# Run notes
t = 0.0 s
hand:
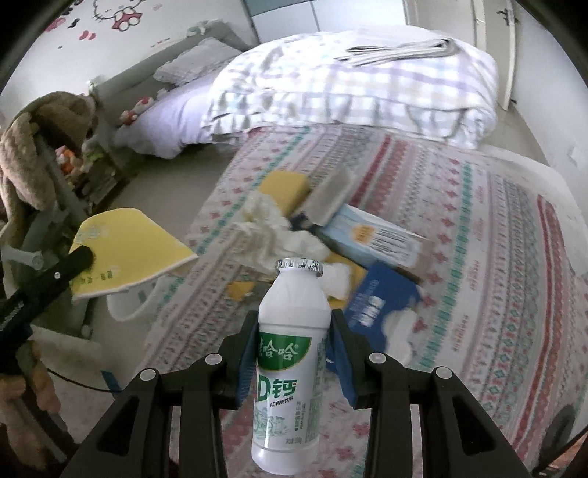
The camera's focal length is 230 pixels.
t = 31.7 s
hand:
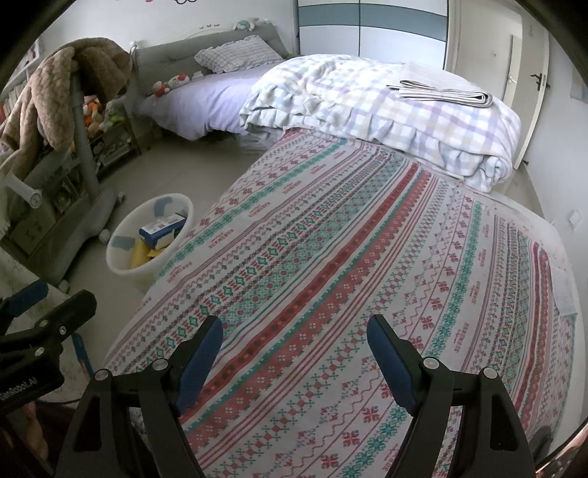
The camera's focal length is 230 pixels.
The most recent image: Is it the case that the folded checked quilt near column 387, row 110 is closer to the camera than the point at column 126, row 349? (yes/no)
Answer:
No.
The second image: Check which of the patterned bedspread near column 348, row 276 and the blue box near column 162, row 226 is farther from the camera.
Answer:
The blue box is the more distant one.
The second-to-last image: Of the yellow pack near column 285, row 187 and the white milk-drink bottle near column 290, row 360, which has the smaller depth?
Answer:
Closer: the white milk-drink bottle
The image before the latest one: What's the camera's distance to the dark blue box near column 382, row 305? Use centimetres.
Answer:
17.9 cm, roughly.
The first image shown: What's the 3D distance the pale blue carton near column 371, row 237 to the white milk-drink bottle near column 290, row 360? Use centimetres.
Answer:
Straight line: 15.9 cm.
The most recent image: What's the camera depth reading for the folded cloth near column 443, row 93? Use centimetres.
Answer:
Estimated at 26.3 cm.
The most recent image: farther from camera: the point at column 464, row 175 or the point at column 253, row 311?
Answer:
The point at column 464, row 175 is the farther one.
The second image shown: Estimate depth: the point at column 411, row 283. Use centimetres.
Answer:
Looks like 23.8 cm.
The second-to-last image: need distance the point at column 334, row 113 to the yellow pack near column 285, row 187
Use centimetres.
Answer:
Somewhere around 17.9 cm.
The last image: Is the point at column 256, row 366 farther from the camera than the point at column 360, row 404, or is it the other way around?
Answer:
I think the point at column 256, row 366.
